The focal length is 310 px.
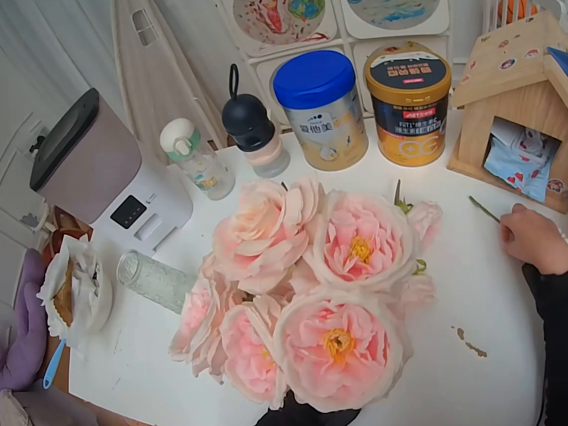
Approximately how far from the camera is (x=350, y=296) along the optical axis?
0.483 ft

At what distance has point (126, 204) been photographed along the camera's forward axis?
51.3 centimetres

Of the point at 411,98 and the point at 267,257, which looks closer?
the point at 267,257

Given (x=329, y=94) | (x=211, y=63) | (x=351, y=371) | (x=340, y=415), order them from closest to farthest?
(x=351, y=371)
(x=340, y=415)
(x=329, y=94)
(x=211, y=63)

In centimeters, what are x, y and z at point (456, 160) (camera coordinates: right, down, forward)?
(29.1, -9.9, 46.1)

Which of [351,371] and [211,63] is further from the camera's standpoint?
[211,63]

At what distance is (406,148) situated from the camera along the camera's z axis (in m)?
0.468

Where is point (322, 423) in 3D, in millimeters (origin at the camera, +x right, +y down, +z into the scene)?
(37, 260, 312)

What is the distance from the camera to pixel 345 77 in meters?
0.414

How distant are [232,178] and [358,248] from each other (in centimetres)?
47.6

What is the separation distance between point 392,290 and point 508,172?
14.34 inches

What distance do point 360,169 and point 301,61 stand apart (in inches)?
8.93

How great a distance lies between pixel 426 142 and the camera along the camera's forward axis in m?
0.451

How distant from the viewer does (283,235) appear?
18.1 cm

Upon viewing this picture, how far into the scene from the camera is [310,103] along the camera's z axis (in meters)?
0.417

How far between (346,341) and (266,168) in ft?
1.509

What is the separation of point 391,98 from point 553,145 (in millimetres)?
285

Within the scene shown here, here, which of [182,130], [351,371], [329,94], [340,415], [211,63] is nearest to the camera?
[351,371]

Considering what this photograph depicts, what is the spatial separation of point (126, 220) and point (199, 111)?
48.46 inches

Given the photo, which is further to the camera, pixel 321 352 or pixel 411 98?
pixel 411 98

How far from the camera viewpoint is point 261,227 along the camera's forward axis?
18.4 centimetres

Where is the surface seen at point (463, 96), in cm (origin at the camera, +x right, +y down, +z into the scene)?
(23.4, -16.9, 34.3)

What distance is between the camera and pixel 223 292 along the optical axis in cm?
22.2
